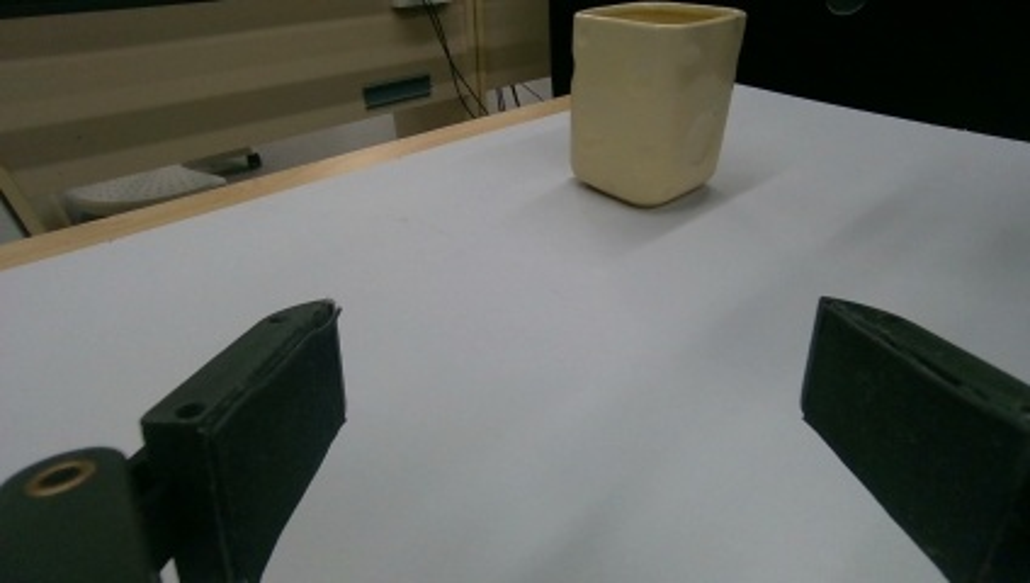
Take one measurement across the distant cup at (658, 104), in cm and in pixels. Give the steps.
Real size ≈ 9.7 cm
Opposite edges: (572, 104), (729, 104)
Size in pixels = 729 - 572 = 157 px
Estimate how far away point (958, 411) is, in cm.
6.7
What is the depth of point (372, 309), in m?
0.261
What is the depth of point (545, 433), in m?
0.196
